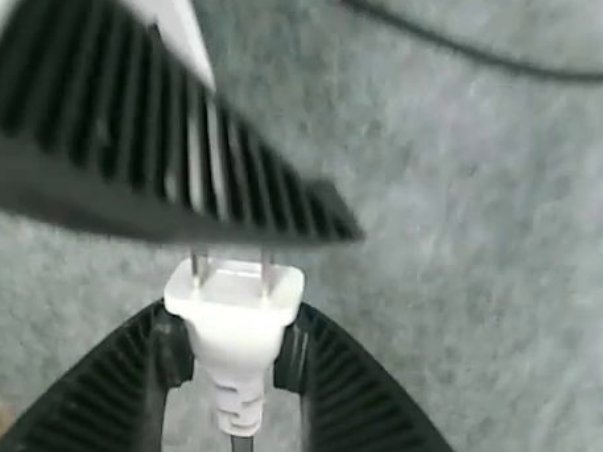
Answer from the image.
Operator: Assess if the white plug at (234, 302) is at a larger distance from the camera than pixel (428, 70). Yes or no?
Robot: No
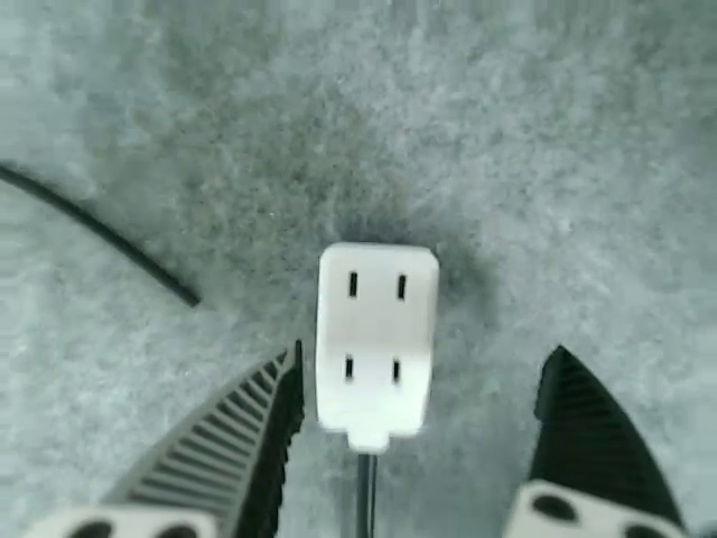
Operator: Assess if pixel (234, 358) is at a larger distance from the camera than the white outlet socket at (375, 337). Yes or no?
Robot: Yes
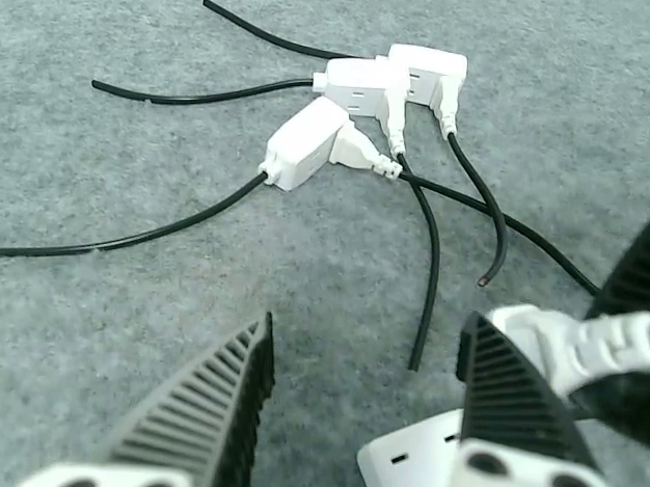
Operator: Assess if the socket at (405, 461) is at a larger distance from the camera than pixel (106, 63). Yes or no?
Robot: No
